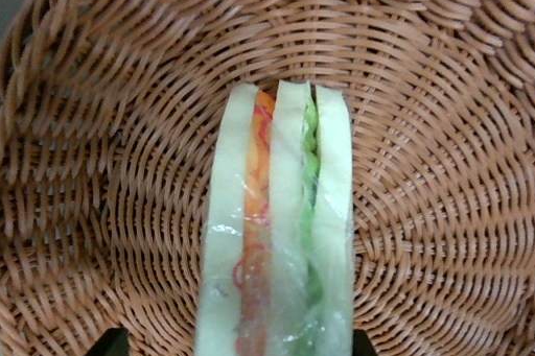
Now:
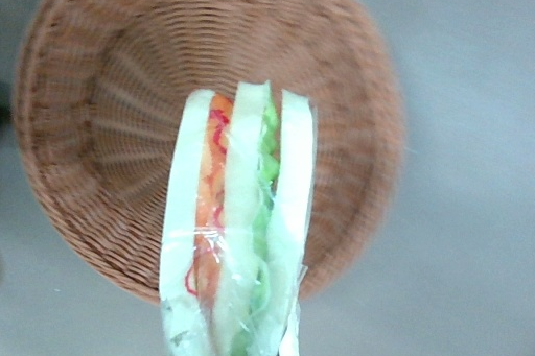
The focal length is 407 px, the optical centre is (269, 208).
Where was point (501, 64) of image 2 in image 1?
out of view
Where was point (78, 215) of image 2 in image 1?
[54, 336]
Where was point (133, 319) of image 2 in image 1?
out of view
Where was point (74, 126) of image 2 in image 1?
[80, 180]
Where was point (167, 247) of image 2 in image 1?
moved
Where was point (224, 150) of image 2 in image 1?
moved
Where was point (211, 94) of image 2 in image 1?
moved
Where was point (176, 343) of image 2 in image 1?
moved
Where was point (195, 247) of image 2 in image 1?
moved
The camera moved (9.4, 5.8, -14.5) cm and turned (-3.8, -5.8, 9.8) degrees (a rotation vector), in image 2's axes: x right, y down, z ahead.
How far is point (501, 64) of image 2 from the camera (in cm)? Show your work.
Match in image 1: out of view, so can't triangulate
Depth by eye ≈ 30.8 cm
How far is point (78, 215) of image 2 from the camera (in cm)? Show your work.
Match in image 1: (54, 336)
Lens distortion: small
With the camera's turn undone = (54, 336) rotated by (3.8, 5.8, -9.8) degrees = (128, 331)
Shift in y = 331 - 215 = 116 px
Pixels from centre = 331 - 208 = 123 px
Depth = (focal length · move down - pixels from centre · move ahead) / shift = (407 · 5.8 - 123 · (-14.5)) / 116 = (2360.6 - (-1783.5)) / 116 = 4144.1 / 116 = 35.7 cm
